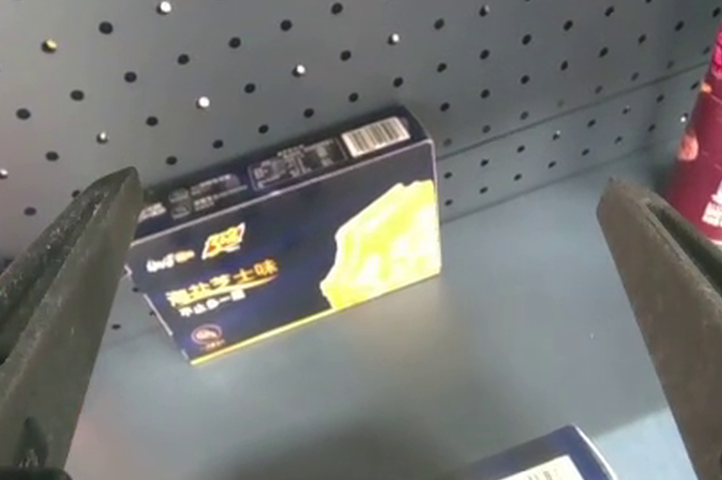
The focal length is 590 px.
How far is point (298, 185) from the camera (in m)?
0.299
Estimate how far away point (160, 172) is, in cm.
32.2
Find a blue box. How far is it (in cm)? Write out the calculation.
Location: (291, 231)
Opposite edges: (139, 288), (434, 181)
Span in pixels = sqrt((434 - 139)^2 + (288 - 181)^2) = 314 px
Real span: about 16.8 cm
Depth = focal length * real span / span in pixels = 590 * 16.8 / 314 = 31.6 cm
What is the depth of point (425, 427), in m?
0.323
